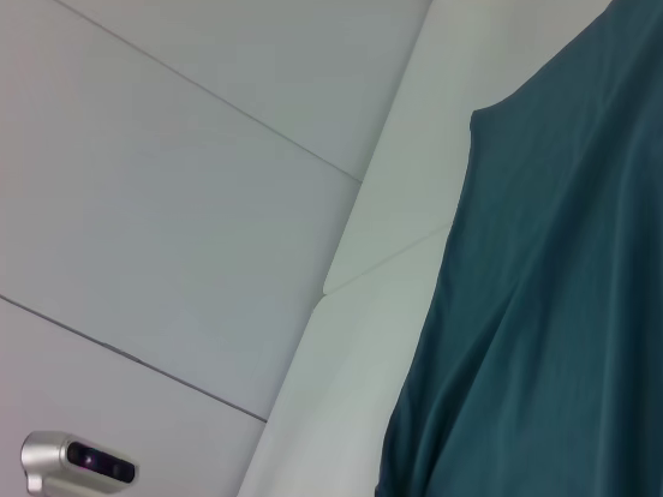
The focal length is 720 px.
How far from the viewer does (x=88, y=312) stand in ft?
2.989

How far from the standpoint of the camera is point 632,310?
0.397 meters

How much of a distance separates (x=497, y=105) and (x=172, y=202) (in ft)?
1.542

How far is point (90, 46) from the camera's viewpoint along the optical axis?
101.1 cm

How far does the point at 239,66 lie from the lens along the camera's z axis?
109.7 cm

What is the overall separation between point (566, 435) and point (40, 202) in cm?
73.6

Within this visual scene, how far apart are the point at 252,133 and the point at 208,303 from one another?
0.267 metres

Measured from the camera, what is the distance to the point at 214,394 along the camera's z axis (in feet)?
3.105

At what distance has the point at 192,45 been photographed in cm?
107.6

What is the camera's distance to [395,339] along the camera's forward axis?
69.8 centimetres

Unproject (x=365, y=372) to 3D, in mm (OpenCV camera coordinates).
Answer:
(34, 125, 727)

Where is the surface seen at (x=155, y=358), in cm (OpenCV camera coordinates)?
(-22.5, 14.1, 92.9)

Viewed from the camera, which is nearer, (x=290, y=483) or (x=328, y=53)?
(x=290, y=483)

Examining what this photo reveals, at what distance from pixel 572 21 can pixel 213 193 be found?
52.9cm

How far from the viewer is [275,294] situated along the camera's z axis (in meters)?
1.019

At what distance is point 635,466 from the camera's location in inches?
13.39

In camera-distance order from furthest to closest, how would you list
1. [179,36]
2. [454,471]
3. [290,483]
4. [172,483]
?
[179,36]
[172,483]
[290,483]
[454,471]

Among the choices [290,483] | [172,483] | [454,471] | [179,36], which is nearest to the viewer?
[454,471]

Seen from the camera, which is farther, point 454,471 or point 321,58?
point 321,58

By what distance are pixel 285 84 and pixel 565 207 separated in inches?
27.19

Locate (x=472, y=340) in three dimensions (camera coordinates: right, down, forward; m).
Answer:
(0.103, 0.067, 0.530)

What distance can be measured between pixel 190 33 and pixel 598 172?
743 mm

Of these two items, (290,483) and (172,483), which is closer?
(290,483)
